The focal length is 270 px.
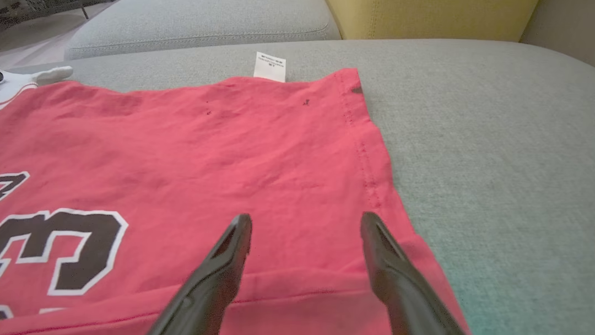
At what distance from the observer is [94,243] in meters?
0.126

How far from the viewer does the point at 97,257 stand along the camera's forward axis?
0.400 ft

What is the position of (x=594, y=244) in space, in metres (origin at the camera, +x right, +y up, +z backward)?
(0.145, -0.038, -0.125)

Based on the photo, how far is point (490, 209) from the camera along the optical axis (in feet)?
0.465

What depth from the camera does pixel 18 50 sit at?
1.554 m

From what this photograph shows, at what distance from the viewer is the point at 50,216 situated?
0.135 m

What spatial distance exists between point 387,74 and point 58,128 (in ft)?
0.843

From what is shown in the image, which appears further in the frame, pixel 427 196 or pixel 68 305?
pixel 427 196

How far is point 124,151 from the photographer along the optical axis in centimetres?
16.5

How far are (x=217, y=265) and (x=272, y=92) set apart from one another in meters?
0.157

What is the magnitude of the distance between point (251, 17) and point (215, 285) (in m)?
0.562

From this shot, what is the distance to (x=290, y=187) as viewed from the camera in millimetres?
149

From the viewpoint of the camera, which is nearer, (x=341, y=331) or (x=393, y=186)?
(x=341, y=331)

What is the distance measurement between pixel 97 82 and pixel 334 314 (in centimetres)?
29.0

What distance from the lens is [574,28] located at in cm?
36.6

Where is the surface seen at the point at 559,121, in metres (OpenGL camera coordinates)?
(0.195, 0.035, -0.197)

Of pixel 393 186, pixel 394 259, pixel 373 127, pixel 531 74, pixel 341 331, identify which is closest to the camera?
pixel 394 259

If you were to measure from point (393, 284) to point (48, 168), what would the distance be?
0.650 feet

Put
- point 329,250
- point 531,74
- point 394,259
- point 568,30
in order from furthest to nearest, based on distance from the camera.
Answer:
1. point 568,30
2. point 531,74
3. point 329,250
4. point 394,259

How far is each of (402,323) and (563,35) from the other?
535mm

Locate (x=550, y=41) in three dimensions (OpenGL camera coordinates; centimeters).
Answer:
(38.7, 19.4, -40.4)

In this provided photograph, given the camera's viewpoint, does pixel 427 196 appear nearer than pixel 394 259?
No

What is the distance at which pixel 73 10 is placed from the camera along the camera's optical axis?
2.102 m
